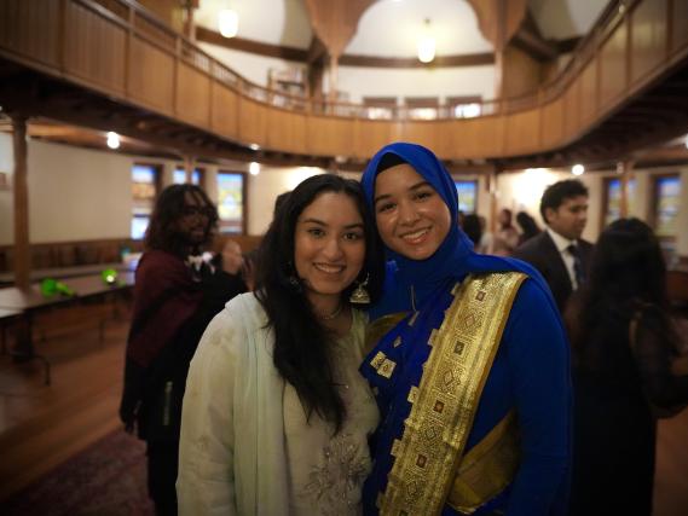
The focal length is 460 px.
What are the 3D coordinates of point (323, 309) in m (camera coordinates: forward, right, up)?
(1.41, -0.06, -0.16)

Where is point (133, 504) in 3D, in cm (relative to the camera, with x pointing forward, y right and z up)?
(295, -133, -156)

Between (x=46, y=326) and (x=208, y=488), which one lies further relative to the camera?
(x=46, y=326)

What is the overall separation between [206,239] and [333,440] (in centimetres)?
142

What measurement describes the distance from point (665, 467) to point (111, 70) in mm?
7397

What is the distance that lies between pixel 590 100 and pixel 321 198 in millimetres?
7286

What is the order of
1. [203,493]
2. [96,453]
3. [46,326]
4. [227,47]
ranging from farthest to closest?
[227,47] > [46,326] > [96,453] > [203,493]

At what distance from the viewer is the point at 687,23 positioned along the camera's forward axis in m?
3.76

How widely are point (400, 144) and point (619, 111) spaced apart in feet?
19.7

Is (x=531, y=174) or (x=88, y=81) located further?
(x=531, y=174)

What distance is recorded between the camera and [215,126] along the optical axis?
9271mm

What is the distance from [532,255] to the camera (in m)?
2.75

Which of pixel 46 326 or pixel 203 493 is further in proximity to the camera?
pixel 46 326

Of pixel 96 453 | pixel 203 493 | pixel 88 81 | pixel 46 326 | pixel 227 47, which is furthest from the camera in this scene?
pixel 227 47

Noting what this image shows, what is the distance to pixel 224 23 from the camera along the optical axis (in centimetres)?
1104

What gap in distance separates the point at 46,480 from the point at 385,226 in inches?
132

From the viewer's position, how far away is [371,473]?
1.33m

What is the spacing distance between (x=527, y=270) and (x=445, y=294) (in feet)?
0.78

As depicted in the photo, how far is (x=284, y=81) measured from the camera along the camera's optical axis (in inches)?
573

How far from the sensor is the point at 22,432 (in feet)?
13.0

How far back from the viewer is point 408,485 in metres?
1.24

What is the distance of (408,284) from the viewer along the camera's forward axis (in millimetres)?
1383

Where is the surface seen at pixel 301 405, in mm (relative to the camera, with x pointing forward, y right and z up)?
(1213, -111, -389)
